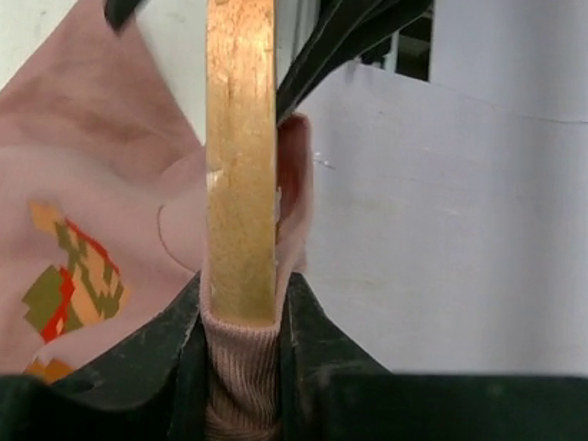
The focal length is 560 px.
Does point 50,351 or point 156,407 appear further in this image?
point 50,351

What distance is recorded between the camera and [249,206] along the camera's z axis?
92mm

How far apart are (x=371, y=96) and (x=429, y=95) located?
60mm

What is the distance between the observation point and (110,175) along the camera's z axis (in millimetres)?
385

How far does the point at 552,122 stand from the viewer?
548 millimetres

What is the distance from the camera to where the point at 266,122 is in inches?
3.54

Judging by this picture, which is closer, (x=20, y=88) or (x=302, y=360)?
(x=302, y=360)

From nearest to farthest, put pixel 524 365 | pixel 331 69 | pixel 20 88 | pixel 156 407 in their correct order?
pixel 156 407 < pixel 331 69 < pixel 20 88 < pixel 524 365

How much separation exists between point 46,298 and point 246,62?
0.315m

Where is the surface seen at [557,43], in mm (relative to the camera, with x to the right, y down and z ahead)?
(261, -175, 561)

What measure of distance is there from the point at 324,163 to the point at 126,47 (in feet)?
0.584

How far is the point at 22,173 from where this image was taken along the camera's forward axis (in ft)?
1.167

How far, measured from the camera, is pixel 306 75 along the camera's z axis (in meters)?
0.164

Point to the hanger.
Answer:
[242,131]

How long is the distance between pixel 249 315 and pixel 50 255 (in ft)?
0.998

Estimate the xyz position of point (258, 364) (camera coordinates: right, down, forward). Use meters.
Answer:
(-0.006, 0.025, 0.096)

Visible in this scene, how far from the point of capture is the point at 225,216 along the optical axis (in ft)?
0.301

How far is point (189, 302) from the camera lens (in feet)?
0.381
